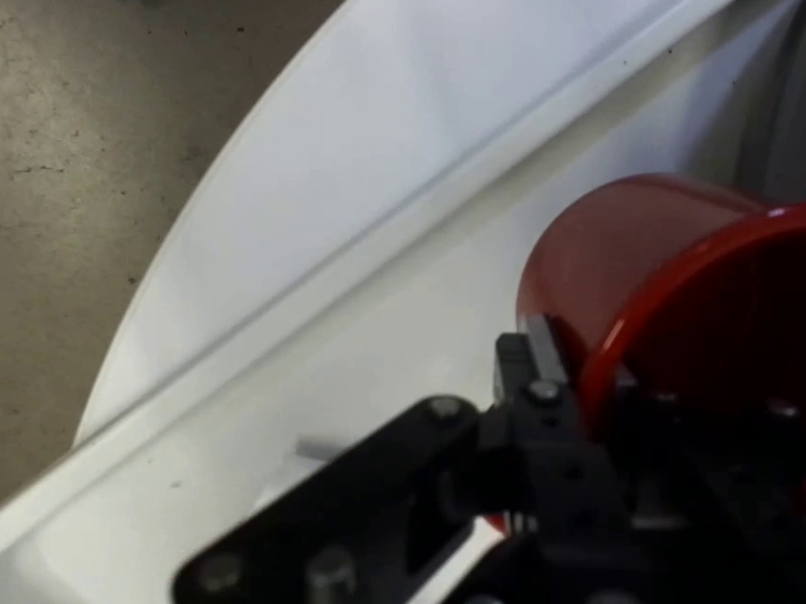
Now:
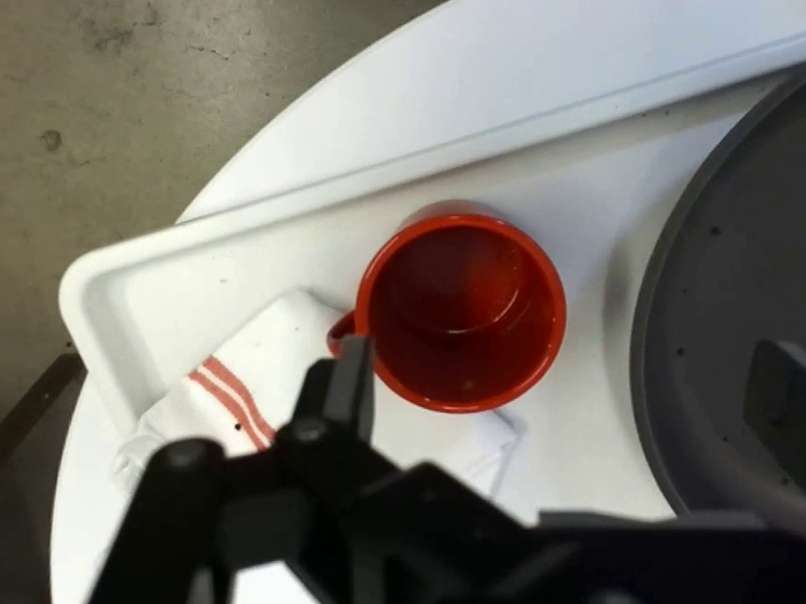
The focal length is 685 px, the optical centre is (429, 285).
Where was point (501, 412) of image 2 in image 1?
hidden
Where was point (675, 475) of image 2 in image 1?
out of view
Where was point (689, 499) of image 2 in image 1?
out of view
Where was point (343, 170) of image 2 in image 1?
[286, 276]
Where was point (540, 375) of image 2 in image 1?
hidden
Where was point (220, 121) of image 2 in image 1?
[81, 241]
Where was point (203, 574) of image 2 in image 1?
on the gripper
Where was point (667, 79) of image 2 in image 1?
[676, 9]
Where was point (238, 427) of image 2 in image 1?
out of view
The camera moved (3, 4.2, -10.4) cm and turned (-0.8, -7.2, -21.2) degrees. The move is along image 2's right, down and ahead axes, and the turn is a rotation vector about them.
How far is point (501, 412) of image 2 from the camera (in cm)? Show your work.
In image 1: hidden, so can't triangulate
Depth ~ 40.2 cm
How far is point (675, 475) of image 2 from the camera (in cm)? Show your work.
In image 1: out of view, so can't triangulate
Depth ~ 36.0 cm
